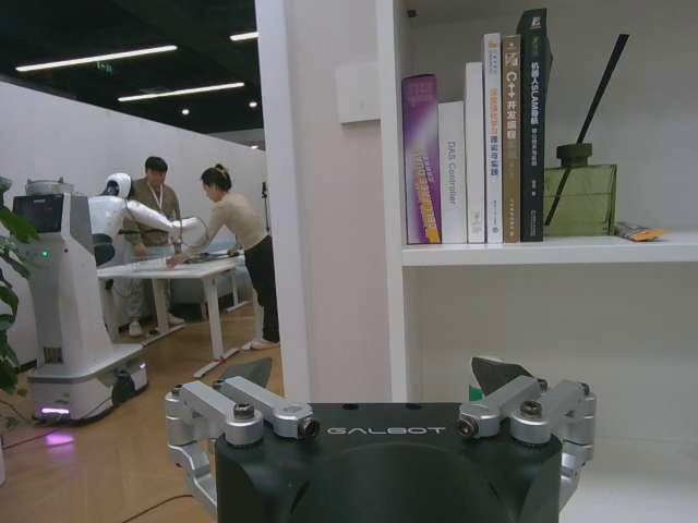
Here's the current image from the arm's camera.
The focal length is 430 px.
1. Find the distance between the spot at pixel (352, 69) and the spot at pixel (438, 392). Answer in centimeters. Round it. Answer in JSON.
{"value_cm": 57}
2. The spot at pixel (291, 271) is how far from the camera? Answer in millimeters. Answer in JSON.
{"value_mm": 788}
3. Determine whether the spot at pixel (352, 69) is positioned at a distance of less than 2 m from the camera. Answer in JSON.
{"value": true}
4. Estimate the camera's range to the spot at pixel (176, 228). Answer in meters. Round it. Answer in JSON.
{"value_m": 2.77}
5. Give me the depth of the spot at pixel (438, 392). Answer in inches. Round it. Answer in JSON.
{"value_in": 30}
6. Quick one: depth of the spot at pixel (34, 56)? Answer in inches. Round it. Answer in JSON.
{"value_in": 233}
